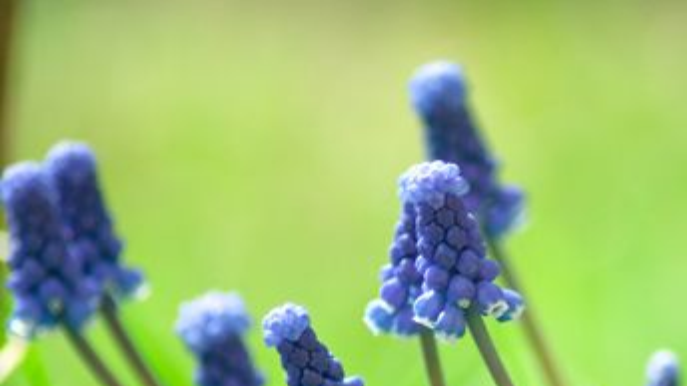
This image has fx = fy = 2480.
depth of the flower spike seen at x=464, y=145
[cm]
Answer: about 57.3 centimetres
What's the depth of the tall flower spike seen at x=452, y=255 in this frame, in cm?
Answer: about 48.0 centimetres
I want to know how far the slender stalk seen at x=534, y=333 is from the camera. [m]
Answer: about 0.605 metres
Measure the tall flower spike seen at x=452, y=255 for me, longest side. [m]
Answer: about 0.034 metres
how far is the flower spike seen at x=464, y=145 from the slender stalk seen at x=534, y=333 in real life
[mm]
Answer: about 56 millimetres
